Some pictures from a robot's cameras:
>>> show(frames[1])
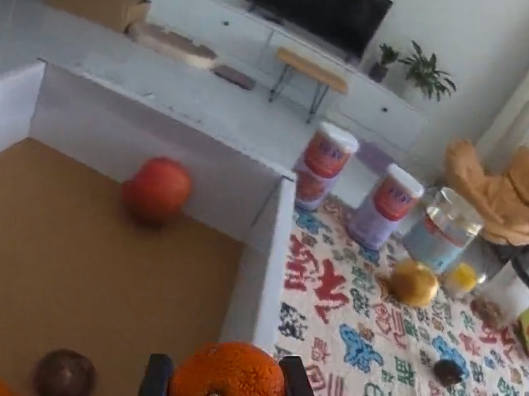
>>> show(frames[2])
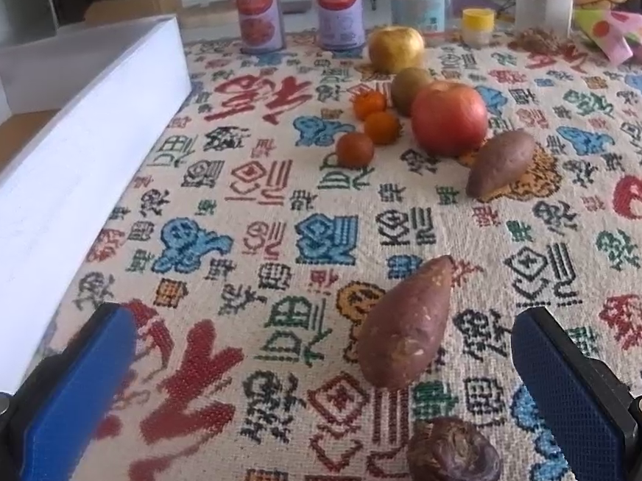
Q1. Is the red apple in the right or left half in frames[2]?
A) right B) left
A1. A

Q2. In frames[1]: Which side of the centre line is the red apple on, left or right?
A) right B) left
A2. B

